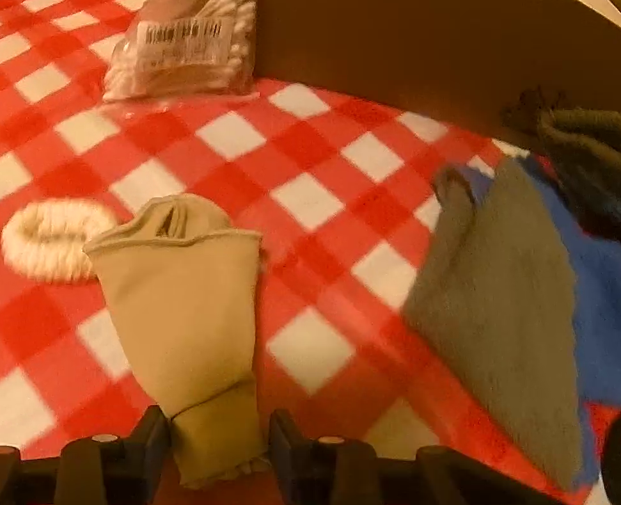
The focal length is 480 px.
Prompt: Check whether the spot at (x=93, y=484) lies at a greater depth than the cream hair scrunchie at (x=50, y=242). True or false?
Response: false

Prompt: Check whether the spot at (x=311, y=275) lies at a greater depth than the beige sock at (x=185, y=306). True or false?
Response: true

Prompt: Check whether the spot at (x=541, y=479) lies at a greater depth than the spot at (x=218, y=424). True or false?
Response: true

Prompt: Check whether the spot at (x=382, y=35) lies at a greater depth than the spot at (x=80, y=237). True or false?
Response: true

